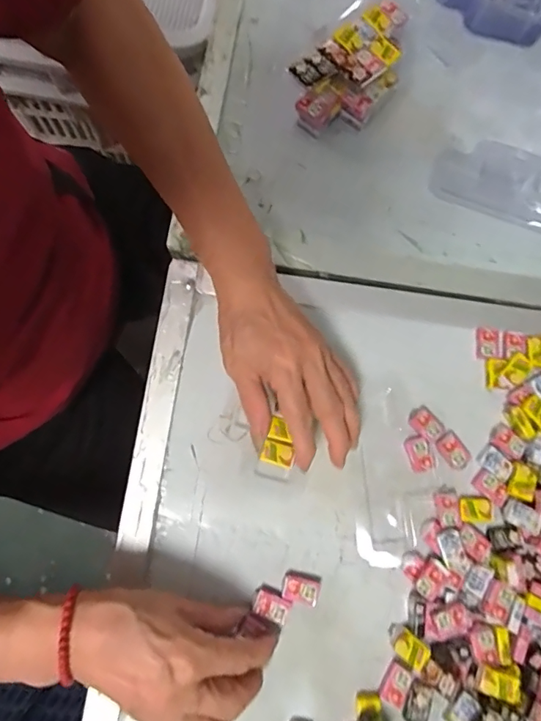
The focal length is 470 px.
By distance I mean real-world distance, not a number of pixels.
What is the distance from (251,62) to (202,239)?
23.0cm

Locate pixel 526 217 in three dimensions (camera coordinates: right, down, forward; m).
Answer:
(0.236, -0.132, 0.430)

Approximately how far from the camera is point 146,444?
36.6 centimetres

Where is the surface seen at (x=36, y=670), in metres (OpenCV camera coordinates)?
(-0.138, 0.182, 0.277)

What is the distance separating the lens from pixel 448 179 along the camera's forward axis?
0.426 m

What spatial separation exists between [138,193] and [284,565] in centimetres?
40.1

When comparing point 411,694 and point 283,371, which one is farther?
point 411,694

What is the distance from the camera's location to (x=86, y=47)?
0.290 metres

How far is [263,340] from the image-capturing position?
30.9cm

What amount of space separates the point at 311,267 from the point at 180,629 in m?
0.286

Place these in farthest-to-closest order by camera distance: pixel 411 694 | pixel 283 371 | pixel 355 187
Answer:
pixel 355 187, pixel 411 694, pixel 283 371

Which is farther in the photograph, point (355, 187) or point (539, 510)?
point (355, 187)

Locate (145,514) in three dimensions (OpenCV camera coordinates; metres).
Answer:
(-0.094, 0.116, 0.353)

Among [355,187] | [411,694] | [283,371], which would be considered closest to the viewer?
[283,371]

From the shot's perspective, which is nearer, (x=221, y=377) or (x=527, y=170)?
(x=221, y=377)

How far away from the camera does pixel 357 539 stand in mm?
366

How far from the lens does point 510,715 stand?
1.076 ft

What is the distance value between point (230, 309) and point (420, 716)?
31.6 cm

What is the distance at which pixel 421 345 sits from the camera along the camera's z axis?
39.1cm

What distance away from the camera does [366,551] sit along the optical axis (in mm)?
365

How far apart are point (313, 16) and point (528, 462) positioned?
1.506 feet

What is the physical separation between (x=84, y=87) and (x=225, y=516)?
323 mm

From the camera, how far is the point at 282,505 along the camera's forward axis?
0.367 m
